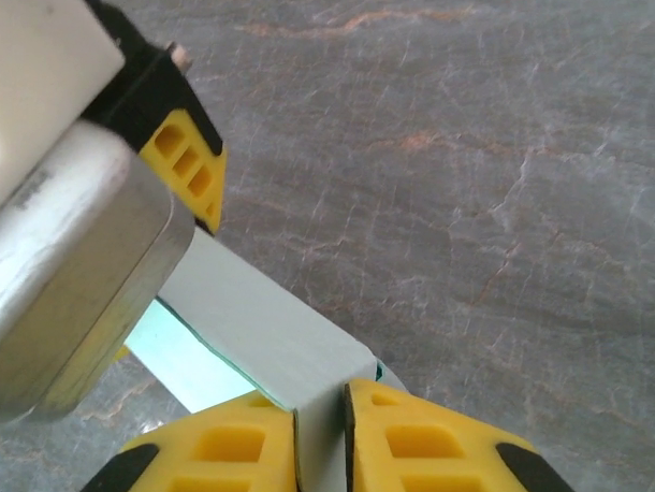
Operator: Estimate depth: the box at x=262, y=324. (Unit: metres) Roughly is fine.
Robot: Somewhere near 0.09 metres.
